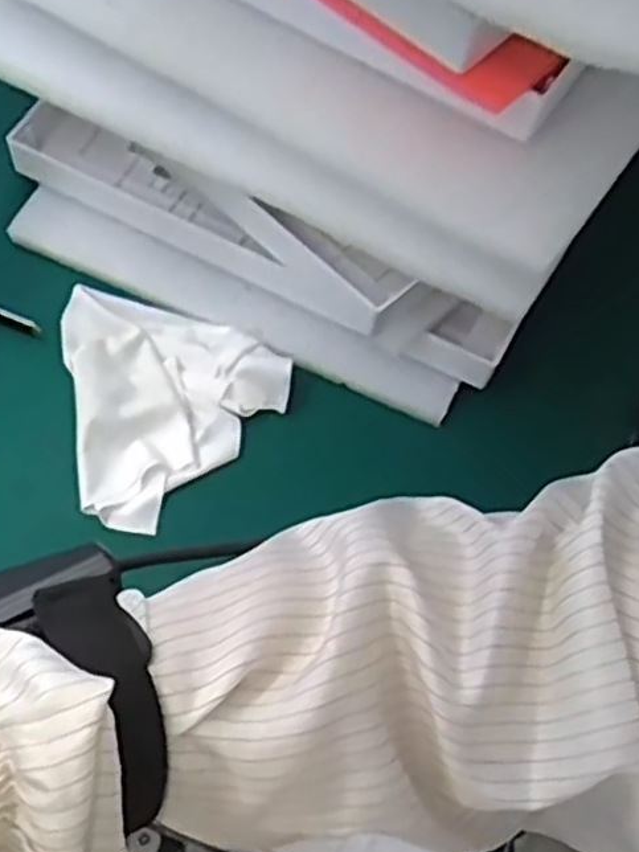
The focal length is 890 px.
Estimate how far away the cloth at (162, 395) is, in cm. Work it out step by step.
Opposite edges: (153, 306), (153, 536)
Actual size ~ 10.2 cm
Size in the image = 536 - 306 = 230 px
Distance from the camera = focal length * actual size / size in the image = 890 * 10.2 / 230 = 39.5 cm
